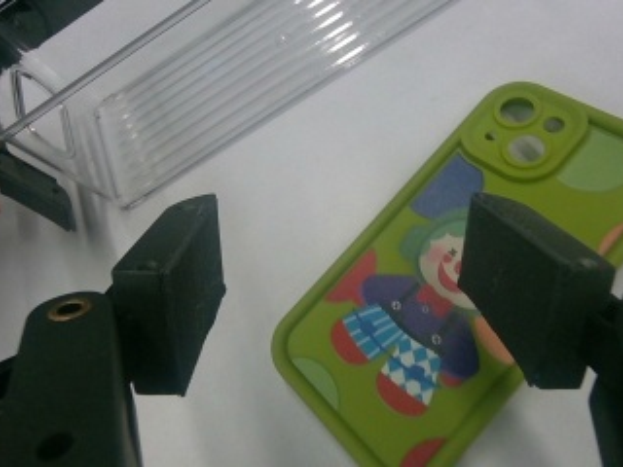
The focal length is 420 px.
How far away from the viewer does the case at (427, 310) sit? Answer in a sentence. In this image, the depth of the case at (427, 310) is roughly 14.8cm.
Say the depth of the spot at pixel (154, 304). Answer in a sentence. Judging by eye, the spot at pixel (154, 304) is 7.3cm from the camera.
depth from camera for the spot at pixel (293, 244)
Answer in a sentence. The camera is separated from the spot at pixel (293, 244) by 18.8cm.
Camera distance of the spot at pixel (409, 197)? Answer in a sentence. The depth of the spot at pixel (409, 197) is 16.7cm.
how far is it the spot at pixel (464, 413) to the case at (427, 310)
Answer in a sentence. From the spot at pixel (464, 413) to the case at (427, 310) it is 3.5cm.
